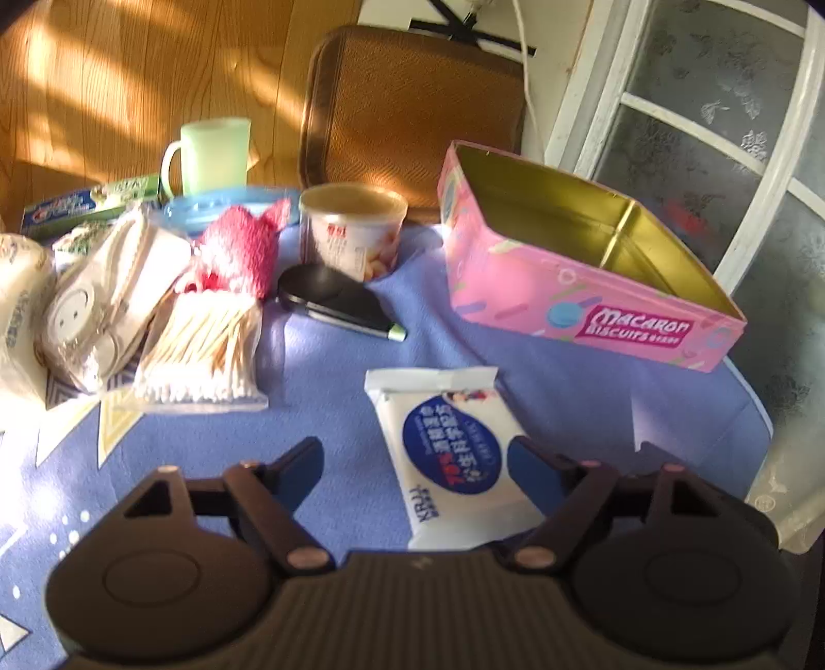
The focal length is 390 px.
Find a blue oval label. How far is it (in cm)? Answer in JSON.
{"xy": [451, 447], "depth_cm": 19.3}
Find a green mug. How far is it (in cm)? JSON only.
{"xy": [213, 147], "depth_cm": 31.5}
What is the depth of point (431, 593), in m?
0.05
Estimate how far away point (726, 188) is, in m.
0.41
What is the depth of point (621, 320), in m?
0.28
